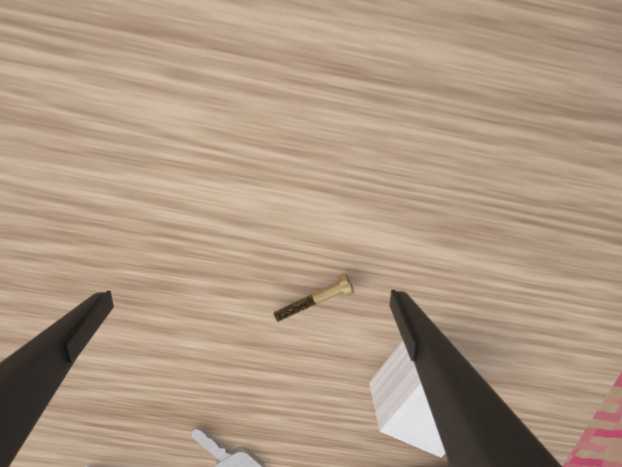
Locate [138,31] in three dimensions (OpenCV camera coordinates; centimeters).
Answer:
(-5.8, -6.7, 13.7)

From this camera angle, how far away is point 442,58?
14.4 cm

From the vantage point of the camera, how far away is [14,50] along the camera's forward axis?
0.453 ft

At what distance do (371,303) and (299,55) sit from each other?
10.3 cm

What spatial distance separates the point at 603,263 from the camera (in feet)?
0.576

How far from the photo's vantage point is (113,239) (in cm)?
16.5

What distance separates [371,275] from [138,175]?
0.101 metres

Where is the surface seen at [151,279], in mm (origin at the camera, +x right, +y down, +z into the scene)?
(-67, 19, 173)

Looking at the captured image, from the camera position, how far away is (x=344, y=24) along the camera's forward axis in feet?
0.455

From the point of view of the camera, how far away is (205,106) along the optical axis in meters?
0.147

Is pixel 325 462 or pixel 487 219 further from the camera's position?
pixel 325 462

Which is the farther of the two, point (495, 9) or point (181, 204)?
point (181, 204)

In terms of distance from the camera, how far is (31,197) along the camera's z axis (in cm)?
15.8

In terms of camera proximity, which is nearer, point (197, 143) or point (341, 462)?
point (197, 143)

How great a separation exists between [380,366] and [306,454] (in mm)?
67

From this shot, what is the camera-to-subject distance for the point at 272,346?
0.187m

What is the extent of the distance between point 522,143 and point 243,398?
163 mm

